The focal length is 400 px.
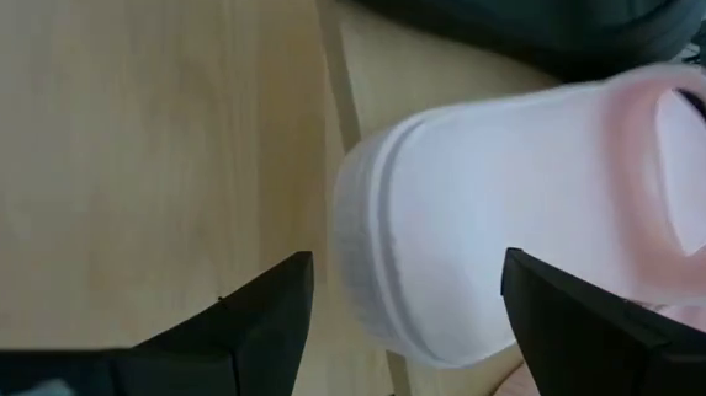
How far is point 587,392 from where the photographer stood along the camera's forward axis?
0.07 meters

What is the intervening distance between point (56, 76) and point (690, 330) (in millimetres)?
284

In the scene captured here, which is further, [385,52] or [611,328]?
[385,52]

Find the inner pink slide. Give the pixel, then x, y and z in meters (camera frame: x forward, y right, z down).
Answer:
[514,209], at (0.135, 0.056, 0.004)

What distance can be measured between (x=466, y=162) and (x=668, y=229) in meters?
0.11

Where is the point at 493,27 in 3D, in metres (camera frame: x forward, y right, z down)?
(0.142, 0.051, -0.062)

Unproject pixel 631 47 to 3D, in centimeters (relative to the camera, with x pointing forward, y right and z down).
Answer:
(16.3, 11.9, -6.5)

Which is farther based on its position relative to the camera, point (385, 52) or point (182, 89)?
point (182, 89)

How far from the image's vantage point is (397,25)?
0.14 m

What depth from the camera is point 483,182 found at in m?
0.13

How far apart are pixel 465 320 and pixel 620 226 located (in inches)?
3.76

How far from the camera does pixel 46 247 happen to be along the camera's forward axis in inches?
8.58

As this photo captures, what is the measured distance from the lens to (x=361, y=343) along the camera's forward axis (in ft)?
0.99

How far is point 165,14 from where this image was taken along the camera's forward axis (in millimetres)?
247

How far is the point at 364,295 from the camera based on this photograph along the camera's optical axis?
11.6cm

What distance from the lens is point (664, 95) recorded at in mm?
165

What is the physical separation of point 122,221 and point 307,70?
0.15 metres
